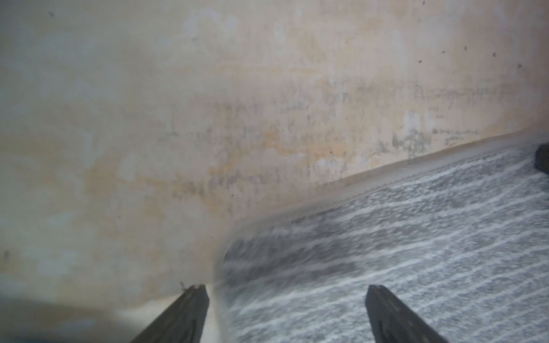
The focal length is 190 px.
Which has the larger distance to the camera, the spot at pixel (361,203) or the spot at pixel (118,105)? the spot at pixel (361,203)
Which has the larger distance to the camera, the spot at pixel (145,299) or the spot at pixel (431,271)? the spot at pixel (431,271)
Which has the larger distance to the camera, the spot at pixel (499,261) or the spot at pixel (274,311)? the spot at pixel (499,261)
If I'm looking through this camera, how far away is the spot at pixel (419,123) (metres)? 0.117 m
